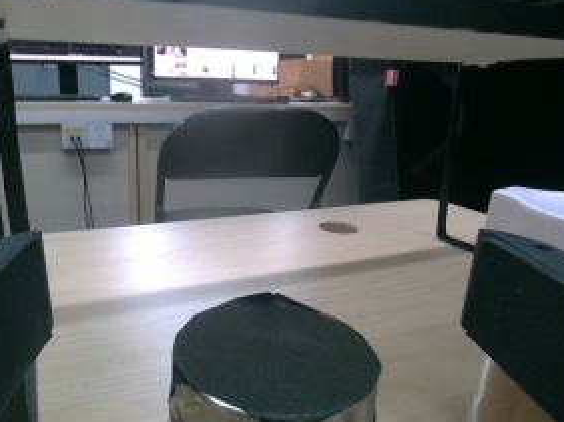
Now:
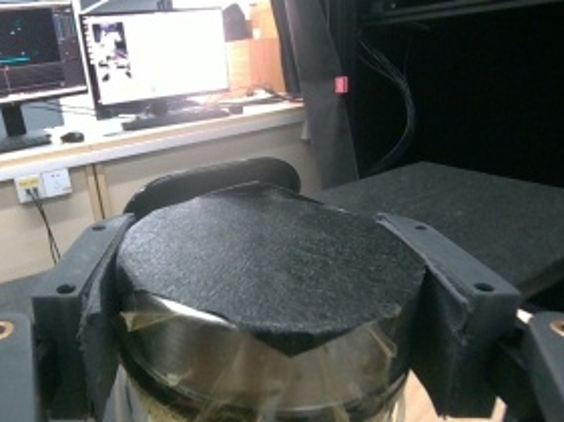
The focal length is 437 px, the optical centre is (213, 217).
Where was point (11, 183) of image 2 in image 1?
[57, 128]
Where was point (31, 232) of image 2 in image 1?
[68, 180]
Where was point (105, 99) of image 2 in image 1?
[157, 72]
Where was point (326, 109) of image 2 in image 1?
[373, 102]
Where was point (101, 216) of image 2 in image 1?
[136, 178]
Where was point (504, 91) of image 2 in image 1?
[563, 94]
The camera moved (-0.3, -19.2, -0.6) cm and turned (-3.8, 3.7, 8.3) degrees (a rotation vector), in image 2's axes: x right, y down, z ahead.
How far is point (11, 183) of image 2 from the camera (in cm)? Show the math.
Match in image 1: (57, 128)
Lens distortion: small
Without the rotation = (57, 128) rotated by (3.8, -3.7, -8.3) degrees = (8, 121)
Disparity in y = 121 - 183 = -62 px
Pixels from centre = 121 - 217 = -96 px
Depth = (focal length * move down - pixels from centre * move ahead) / disparity = (437 * (-19.2) - (-96) * (-0.6)) / (-62) = (-8390.4 - 57.6) / (-62) = -8448 / (-62) = 136.3 cm
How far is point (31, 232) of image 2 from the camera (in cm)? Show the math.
Match in image 1: (68, 180)
Lens distortion: small
Without the rotation = (68, 180) rotated by (3.8, -3.7, -8.3) degrees = (29, 174)
Disparity in y = 174 - 232 = -58 px
Pixels from centre = 174 - 217 = -43 px
Depth = (focal length * move down - pixels from centre * move ahead) / disparity = (437 * (-19.2) - (-43) * (-0.6)) / (-58) = (-8390.4 - 25.8) / (-58) = -8416.2 / (-58) = 145.1 cm
